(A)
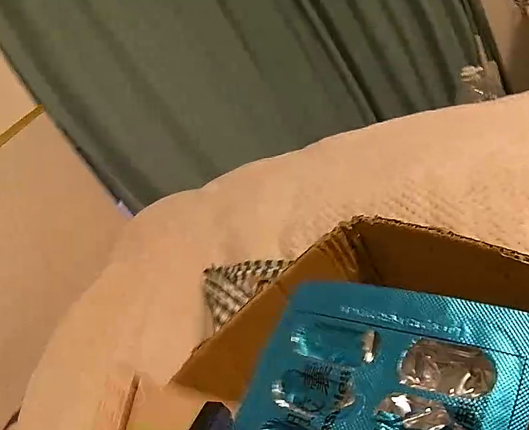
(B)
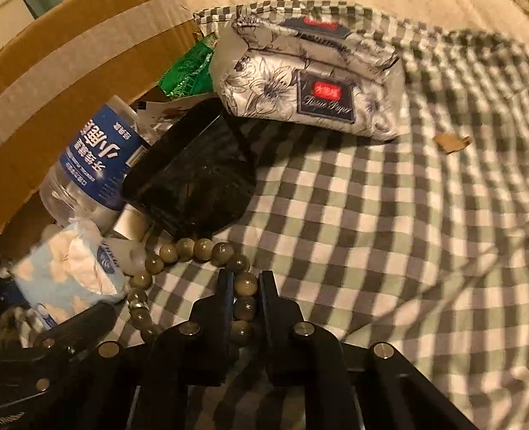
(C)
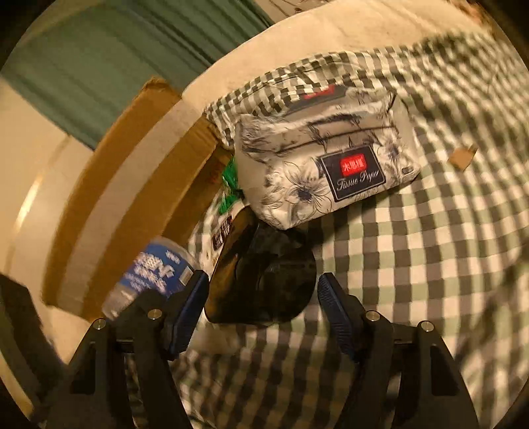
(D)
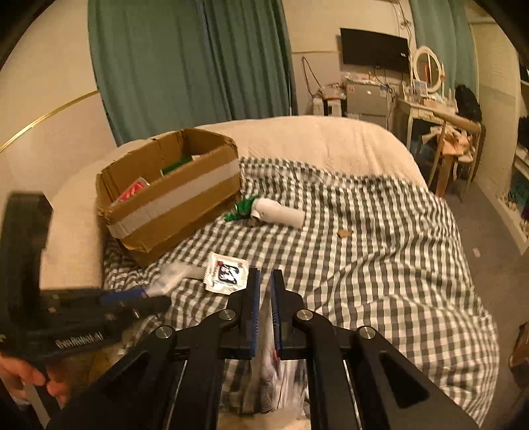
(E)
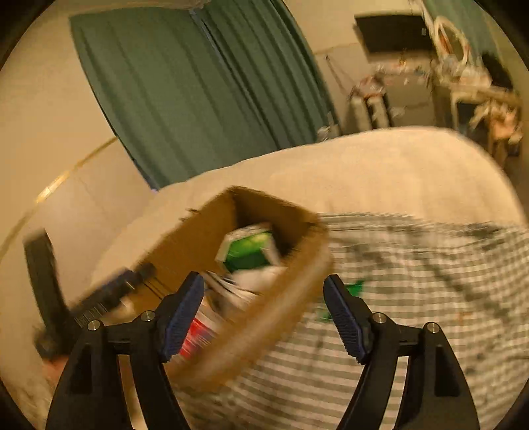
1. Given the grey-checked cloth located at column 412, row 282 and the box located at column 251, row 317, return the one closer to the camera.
The box, it seems.
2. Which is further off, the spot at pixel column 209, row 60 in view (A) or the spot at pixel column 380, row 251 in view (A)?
The spot at pixel column 209, row 60 in view (A) is further away.
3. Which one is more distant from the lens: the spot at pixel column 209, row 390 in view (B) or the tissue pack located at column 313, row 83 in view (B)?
The tissue pack located at column 313, row 83 in view (B) sits farther back.
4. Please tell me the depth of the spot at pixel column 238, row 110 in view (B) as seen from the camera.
It's roughly 0.12 meters from the lens.
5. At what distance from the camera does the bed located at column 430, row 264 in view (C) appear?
0.08 meters from the camera.
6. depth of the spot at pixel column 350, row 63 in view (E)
About 1.39 meters.
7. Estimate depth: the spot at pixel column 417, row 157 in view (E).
I'd estimate 0.36 meters.
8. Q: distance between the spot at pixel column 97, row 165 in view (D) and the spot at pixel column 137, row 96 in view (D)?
0.83 meters
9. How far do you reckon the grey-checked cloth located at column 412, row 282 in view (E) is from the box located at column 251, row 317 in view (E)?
~0.26 meters
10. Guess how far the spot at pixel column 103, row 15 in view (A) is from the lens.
Roughly 1.21 meters from the viewpoint.
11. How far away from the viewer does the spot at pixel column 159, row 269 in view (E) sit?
I'd estimate 0.33 meters.
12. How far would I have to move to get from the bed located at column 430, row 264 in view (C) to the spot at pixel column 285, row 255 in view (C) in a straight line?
I get 0.09 meters.
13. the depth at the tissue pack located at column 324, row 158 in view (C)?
Looks like 0.10 meters.
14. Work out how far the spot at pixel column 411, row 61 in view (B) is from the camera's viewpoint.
It's roughly 0.17 meters from the lens.
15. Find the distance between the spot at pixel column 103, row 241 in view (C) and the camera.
Close to 0.15 meters.
